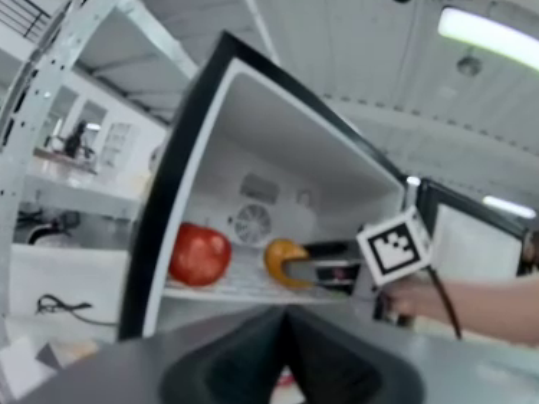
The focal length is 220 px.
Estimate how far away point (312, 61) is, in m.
2.161
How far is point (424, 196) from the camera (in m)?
0.362
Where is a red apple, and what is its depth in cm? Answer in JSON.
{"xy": [201, 255], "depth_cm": 22.1}
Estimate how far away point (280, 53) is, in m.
2.000
